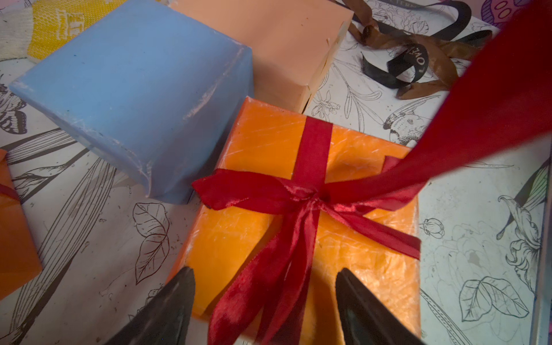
Q1. Which side edge of the frame is the brown ribbon at pixel column 388, row 40 farthest from: right or left?
A1. left

Q2. If depth is the z coordinate along the optical axis, pointing away from the lens, is the depth of the red bow at pixel column 310, row 197 higher than that of the brown ribbon at pixel column 388, row 40?
A2. no

Q3. Using top-left origin pixel coordinates, which of the red bow at pixel column 310, row 197 or the brown ribbon at pixel column 388, row 40 has the minimum vertical coordinate?
A3. the brown ribbon

